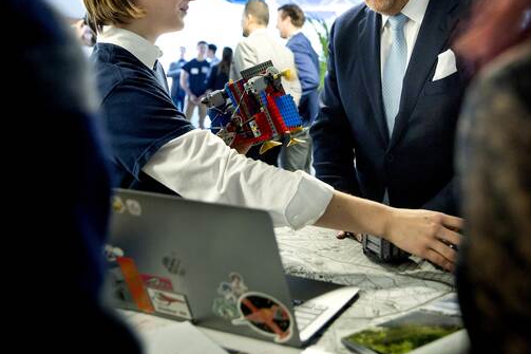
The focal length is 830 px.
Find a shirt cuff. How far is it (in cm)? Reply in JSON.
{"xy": [307, 202], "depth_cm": 144.5}
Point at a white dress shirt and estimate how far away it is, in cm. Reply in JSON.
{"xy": [225, 165], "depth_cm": 144.5}
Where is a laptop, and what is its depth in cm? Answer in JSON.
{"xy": [212, 269], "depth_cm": 117.9}
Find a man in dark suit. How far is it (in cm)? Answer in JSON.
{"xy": [391, 62], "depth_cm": 195.8}
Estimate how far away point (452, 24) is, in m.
1.878
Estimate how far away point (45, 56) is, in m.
0.807
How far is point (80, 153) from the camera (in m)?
0.818
